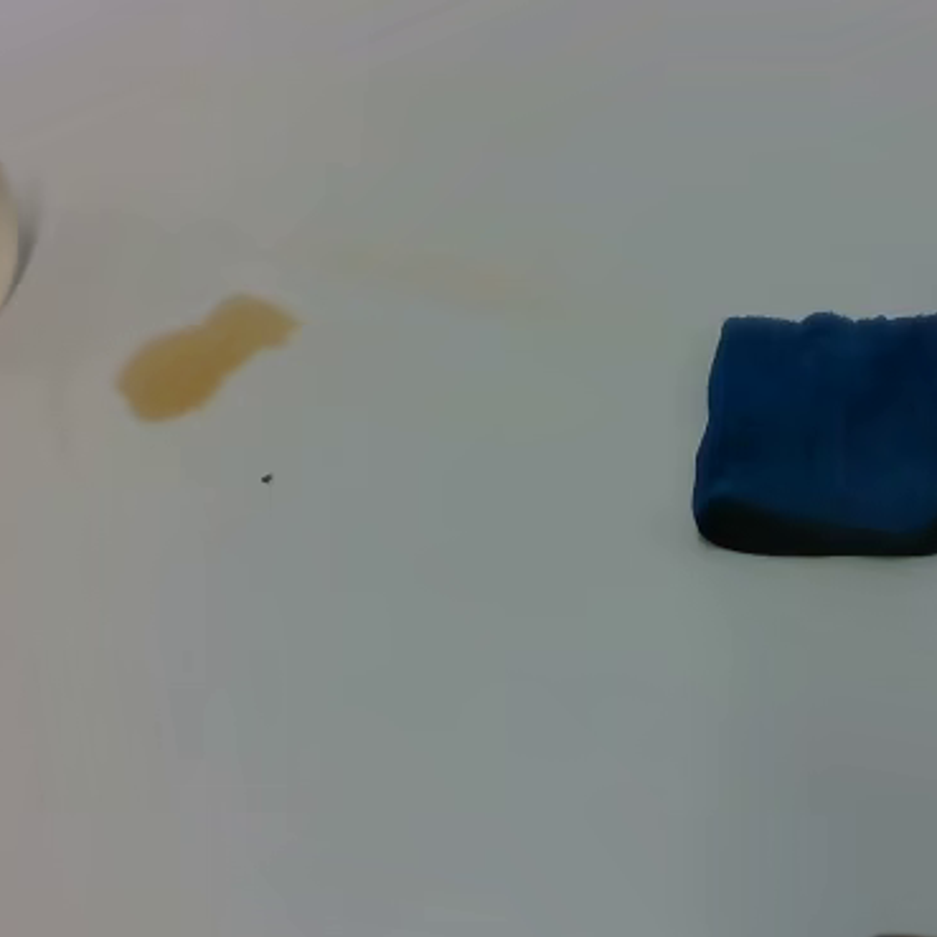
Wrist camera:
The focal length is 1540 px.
Q1. Which side of the stain, right or left from the camera's view, can a gripper come in from sideways with no risk of bumping the rag?
A1. Left

Q2. If the stain were pulled directly toward the rag, would it move to the right or left in the image?
A2. Right

